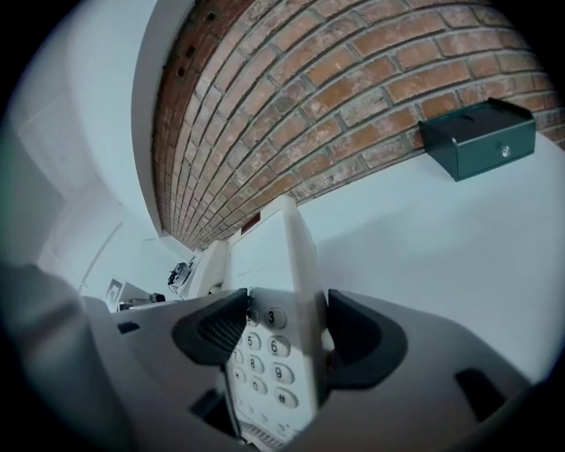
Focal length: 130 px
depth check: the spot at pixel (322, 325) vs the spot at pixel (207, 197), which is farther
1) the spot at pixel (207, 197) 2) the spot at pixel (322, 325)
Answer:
1)
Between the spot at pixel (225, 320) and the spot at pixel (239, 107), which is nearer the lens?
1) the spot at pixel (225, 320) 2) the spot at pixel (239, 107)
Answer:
1)
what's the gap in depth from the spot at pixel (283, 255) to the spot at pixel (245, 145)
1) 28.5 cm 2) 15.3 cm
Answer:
1)
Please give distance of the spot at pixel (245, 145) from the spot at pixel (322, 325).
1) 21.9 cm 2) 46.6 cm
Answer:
2)
